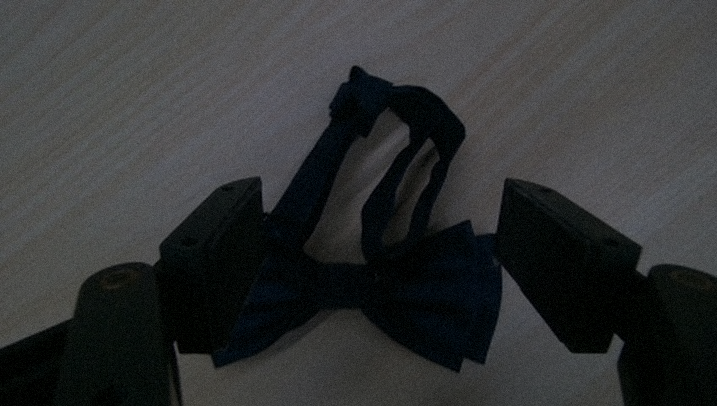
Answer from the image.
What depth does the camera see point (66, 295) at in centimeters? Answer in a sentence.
Relative to the camera, point (66, 295) sits at a depth of 15.4 cm.
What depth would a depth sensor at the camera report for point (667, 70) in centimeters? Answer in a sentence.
From where the picture was taken, point (667, 70) is about 14.4 cm away.
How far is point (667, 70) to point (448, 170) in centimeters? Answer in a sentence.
The straight-line distance between point (667, 70) and point (448, 170) is 9.5 cm.
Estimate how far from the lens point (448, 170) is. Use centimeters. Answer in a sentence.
In camera coordinates, point (448, 170) has a depth of 14.7 cm.
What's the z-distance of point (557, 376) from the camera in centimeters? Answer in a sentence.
Point (557, 376) has a depth from the camera of 13.9 cm.
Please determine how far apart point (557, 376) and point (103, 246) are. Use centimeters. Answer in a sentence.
Point (557, 376) and point (103, 246) sit about 19.0 cm from each other.
